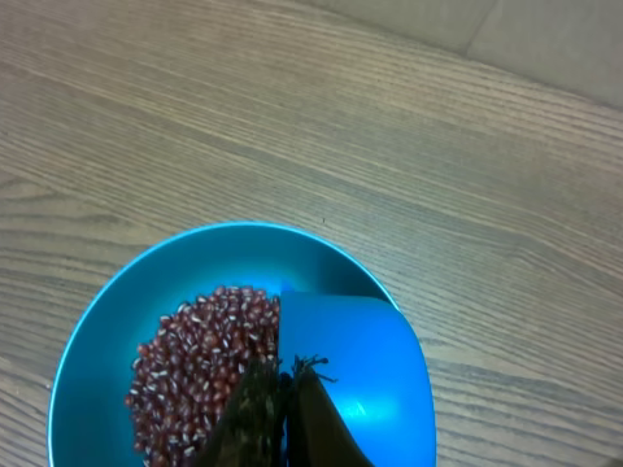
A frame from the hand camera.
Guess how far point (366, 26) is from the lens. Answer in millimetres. 390mm
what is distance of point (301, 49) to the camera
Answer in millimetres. 376mm
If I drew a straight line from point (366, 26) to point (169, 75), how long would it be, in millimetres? 186mm
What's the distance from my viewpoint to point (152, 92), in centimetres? 34.8cm
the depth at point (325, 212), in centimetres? 32.7cm
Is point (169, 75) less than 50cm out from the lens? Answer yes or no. yes
